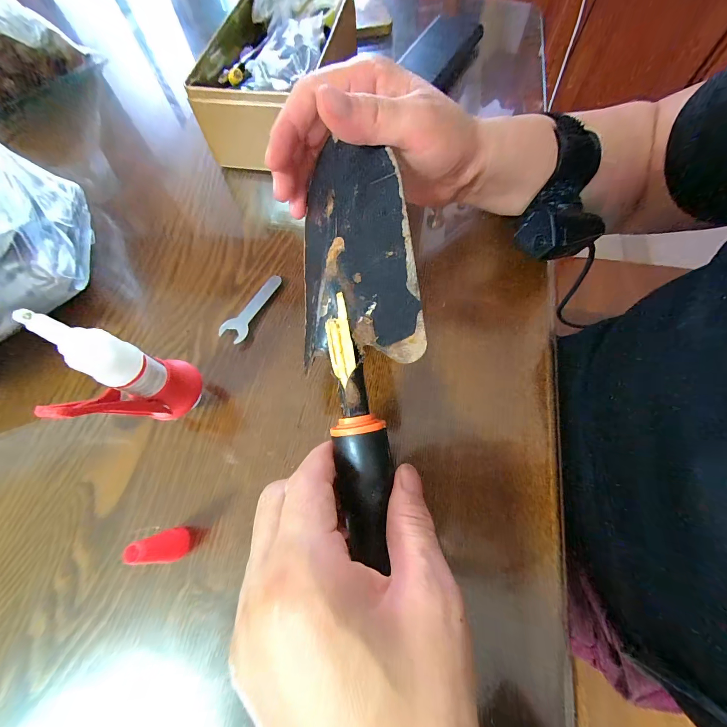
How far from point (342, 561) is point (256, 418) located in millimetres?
147

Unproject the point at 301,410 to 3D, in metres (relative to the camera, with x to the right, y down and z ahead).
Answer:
(-0.046, 0.035, 0.239)

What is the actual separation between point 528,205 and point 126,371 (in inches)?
11.70

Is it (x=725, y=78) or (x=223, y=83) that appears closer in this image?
(x=725, y=78)

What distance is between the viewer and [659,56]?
0.858 metres

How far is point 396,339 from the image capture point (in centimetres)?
15.5

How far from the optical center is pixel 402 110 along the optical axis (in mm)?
161

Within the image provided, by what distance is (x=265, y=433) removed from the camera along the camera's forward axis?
0.765 feet

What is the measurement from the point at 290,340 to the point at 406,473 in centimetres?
14.3

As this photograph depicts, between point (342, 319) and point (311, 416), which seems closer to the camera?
point (342, 319)

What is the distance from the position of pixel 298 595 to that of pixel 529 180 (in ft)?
0.915

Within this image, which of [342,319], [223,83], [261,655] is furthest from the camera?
[223,83]

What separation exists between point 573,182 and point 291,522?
0.967 ft

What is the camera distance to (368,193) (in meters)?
0.172

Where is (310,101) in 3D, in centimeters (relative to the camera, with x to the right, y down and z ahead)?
(-2.9, -14.2, 17.3)

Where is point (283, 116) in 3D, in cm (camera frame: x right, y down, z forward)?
(-4.3, -13.4, 17.4)

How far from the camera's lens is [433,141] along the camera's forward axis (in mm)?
174

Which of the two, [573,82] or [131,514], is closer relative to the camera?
[131,514]

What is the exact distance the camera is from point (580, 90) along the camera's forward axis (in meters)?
0.938

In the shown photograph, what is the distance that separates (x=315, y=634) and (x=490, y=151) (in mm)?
260

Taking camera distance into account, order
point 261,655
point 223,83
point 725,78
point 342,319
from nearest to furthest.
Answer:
point 261,655 < point 342,319 < point 725,78 < point 223,83

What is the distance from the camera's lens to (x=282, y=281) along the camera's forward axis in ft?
0.900

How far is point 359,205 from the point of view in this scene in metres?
0.172
